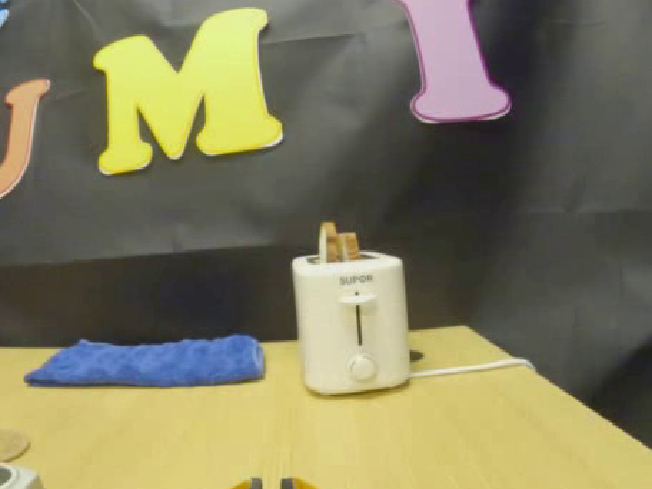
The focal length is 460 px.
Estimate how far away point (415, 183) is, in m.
0.66
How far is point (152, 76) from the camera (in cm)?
77.0
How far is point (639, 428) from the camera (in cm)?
56.4
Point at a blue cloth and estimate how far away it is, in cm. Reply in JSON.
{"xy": [220, 361], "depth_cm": 64.2}
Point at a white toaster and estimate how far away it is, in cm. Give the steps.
Position in the image: (348, 289)
Endpoints: (298, 327), (406, 316)
Span in the image = √((406 − 298)² + (327 − 316)²) = 109 px
Actual span ≈ 12.2 cm
Depth = focal length × actual span ÷ span in the image = 460 × 12.2 ÷ 109 = 51.5 cm
